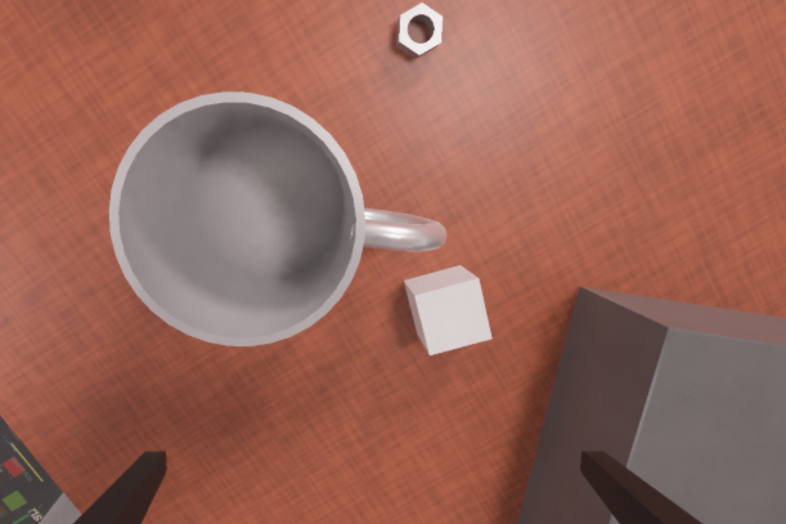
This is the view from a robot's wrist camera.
Euclidean distance to the box at <708, 437> from fingertips - 17.4 centimeters
the mug left-right relation to gripper - left
in-plane offset from the gripper axis to the nut - right by 3.5 centimeters / up by 13.7 centimeters
sideways offset of the block at <448, 309> from fingertips - right by 4.5 centimeters
